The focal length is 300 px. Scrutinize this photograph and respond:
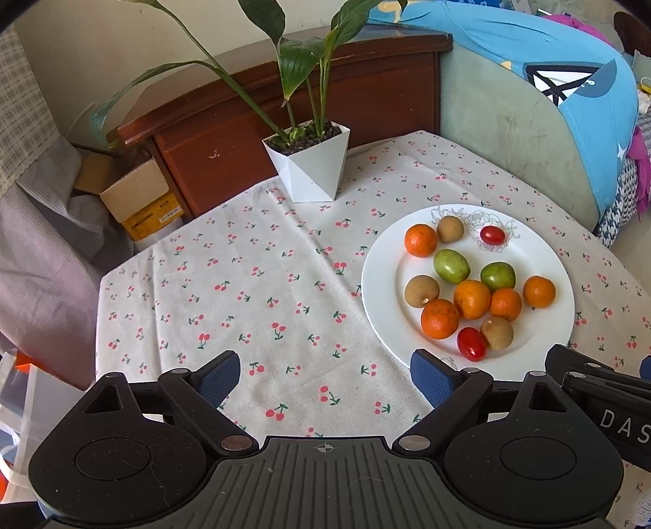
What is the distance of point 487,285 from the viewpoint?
236mm

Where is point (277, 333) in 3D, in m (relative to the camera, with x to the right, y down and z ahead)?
(-0.045, 0.047, 0.270)

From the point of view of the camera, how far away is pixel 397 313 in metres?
0.25

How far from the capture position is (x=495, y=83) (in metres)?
0.32

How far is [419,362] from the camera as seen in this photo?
5.04 inches

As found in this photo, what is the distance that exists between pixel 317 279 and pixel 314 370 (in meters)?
0.10

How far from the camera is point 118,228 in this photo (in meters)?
0.49

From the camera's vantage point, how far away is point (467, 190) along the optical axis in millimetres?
343

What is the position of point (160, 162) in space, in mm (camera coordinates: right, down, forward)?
(-219, -156, 333)

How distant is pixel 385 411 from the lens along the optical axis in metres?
0.21

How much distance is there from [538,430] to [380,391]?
176 mm

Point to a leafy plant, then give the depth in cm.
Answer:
(307, 167), 32.9 cm

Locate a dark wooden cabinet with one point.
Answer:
[220,149]

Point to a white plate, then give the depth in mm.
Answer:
(383,285), 268 mm

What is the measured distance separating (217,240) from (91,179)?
35.5 centimetres

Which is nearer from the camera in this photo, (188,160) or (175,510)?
(175,510)

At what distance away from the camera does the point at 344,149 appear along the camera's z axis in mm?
338

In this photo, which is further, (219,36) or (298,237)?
(219,36)

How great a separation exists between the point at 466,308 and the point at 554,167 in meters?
0.28

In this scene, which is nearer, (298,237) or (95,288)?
(298,237)
